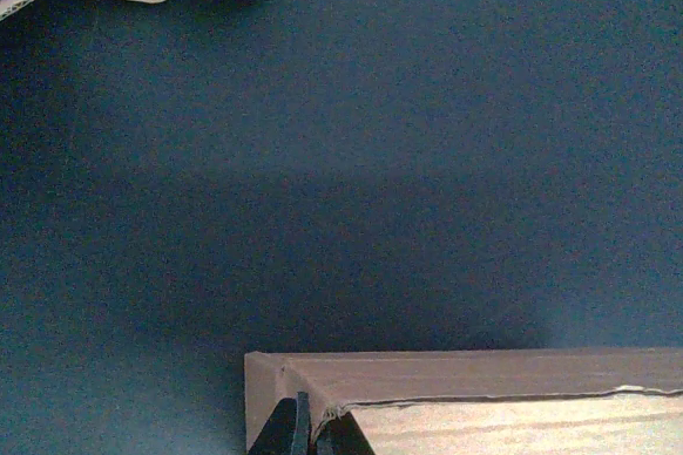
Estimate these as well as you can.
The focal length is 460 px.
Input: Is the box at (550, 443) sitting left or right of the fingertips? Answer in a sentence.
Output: Compared with the jaws, the box at (550, 443) is off to the right.
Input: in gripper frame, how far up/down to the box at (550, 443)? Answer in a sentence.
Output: The up/down offset of the box at (550, 443) from the tool axis, in the gripper's frame, is 4.0 cm down.
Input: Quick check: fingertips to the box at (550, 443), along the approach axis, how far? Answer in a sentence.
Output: Measured along the approach axis, the fingertips are short of the box at (550, 443) by 3.2 cm.
